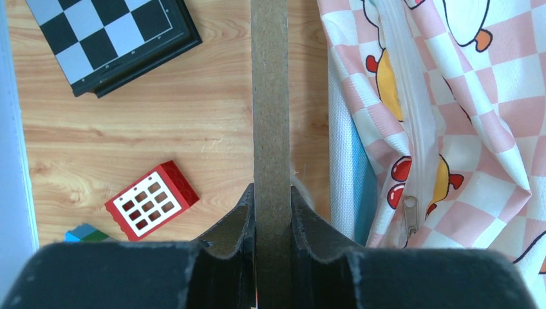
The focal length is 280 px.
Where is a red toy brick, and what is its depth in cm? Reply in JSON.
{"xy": [160, 196], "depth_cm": 33.6}
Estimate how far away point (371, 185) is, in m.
0.147
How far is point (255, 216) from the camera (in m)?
0.097
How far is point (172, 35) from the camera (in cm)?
30.0
